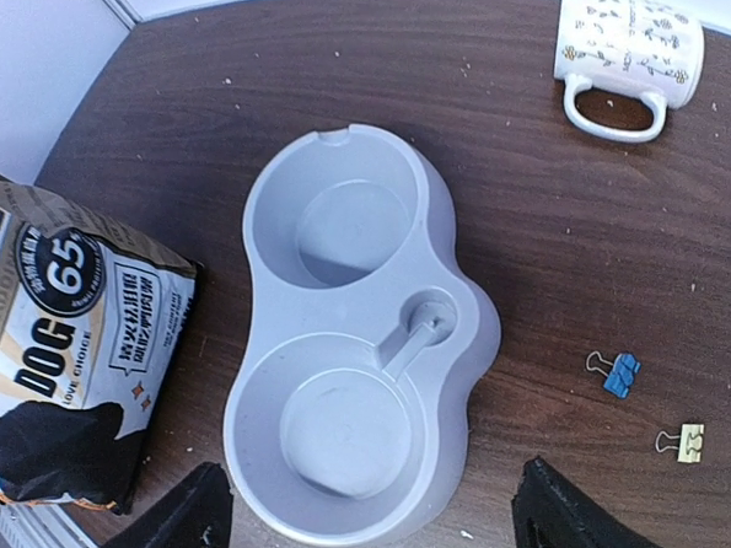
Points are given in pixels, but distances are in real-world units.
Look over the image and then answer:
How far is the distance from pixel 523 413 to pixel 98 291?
284mm

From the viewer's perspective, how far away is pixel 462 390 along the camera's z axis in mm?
240

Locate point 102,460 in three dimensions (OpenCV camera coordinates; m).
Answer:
(-0.196, 0.140, 0.247)

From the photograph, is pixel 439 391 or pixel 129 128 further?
pixel 129 128

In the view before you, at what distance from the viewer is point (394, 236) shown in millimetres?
312

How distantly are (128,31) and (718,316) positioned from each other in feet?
3.293

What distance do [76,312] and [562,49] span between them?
1.256ft

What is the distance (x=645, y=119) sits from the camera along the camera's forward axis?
285 millimetres

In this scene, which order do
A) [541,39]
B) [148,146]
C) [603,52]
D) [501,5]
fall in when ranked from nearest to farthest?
[603,52] → [541,39] → [501,5] → [148,146]

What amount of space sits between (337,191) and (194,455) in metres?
0.248

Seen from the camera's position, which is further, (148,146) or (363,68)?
(148,146)

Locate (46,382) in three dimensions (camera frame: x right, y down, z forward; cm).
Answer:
(-19.3, 6.7, 19.5)

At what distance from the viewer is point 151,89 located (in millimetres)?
494

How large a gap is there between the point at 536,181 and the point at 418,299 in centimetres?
14.2

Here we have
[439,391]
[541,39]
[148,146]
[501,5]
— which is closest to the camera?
[439,391]

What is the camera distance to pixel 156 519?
6.5 cm

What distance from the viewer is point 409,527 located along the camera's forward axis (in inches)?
8.30

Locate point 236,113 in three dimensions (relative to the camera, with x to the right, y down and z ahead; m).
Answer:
(-0.140, -0.173, 0.415)

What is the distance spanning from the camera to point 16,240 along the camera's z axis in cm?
17.7

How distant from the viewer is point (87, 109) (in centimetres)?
54.3

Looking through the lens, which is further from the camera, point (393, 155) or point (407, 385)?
point (393, 155)

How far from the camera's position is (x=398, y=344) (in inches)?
9.66

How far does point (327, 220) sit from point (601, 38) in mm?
261
